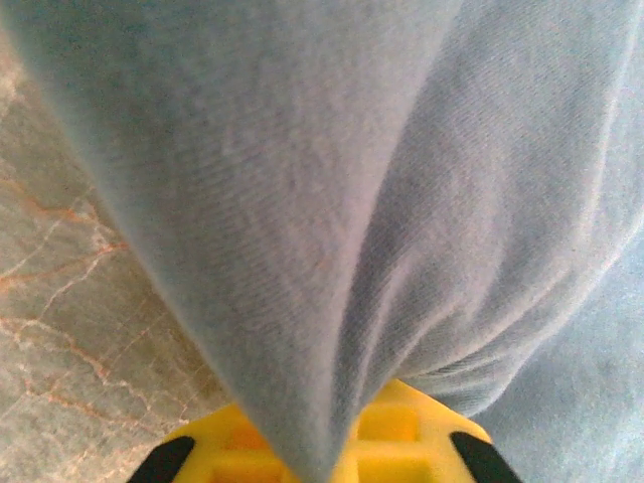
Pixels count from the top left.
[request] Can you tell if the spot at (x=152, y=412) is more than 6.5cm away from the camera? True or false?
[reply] True.
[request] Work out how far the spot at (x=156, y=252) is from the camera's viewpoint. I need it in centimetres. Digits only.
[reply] 6.4
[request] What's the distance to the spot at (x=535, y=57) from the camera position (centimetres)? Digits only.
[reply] 8.2
